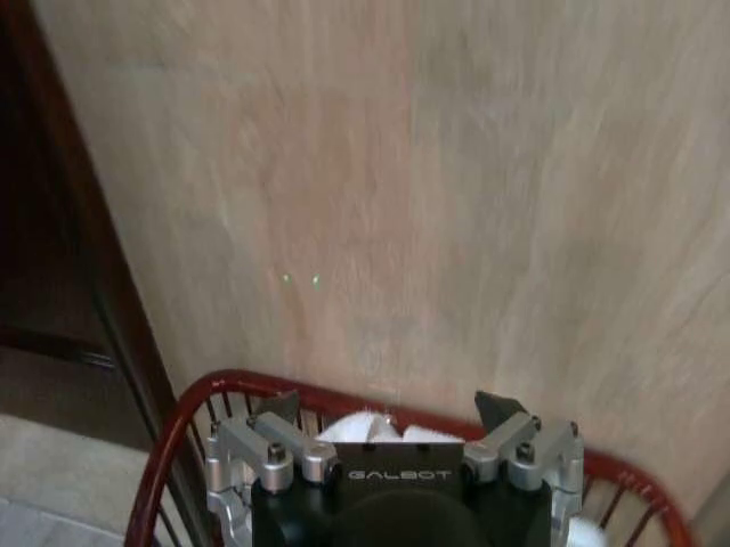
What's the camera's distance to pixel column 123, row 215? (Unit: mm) 291 mm
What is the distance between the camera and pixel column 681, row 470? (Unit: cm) 28.6 cm
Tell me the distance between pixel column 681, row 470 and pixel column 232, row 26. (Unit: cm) 40.2 cm
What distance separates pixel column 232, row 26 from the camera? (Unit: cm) 21.1 cm
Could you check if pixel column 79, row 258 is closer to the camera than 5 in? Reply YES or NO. NO
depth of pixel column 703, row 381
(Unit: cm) 25.5 cm
